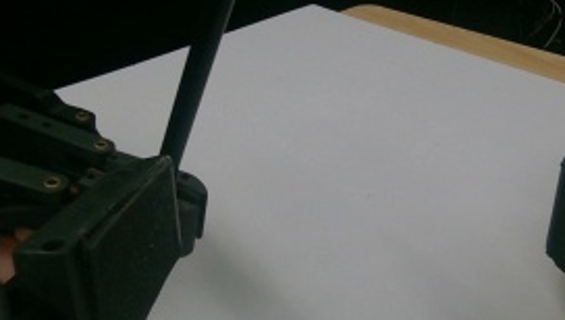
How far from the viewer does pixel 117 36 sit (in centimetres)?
106.1

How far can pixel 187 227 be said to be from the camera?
0.519ft

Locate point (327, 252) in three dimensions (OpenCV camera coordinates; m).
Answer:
(0.025, 0.050, 0.243)

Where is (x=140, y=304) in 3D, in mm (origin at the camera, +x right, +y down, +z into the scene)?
(-24, 25, 81)

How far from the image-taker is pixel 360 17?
587 mm

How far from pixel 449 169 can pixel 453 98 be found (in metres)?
0.096

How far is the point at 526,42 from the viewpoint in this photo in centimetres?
161.0

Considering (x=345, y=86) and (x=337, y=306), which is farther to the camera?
(x=345, y=86)

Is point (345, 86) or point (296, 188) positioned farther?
point (345, 86)

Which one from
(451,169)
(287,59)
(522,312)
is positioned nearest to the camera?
(522,312)

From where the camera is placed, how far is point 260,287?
230 mm

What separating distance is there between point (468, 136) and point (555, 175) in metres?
0.066

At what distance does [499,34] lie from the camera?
1.405 m

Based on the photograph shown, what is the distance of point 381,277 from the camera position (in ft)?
0.735

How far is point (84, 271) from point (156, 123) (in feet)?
1.060

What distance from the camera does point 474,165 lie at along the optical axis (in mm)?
287

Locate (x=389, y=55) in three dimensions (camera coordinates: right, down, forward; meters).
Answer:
(0.107, -0.104, 0.441)

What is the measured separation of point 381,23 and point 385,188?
0.344m

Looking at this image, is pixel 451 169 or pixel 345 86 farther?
pixel 345 86

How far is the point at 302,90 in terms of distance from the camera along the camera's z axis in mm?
400

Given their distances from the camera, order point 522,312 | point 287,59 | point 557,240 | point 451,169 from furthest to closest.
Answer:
1. point 287,59
2. point 451,169
3. point 522,312
4. point 557,240

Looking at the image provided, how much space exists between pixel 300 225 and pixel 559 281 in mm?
138

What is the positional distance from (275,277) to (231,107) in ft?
0.625
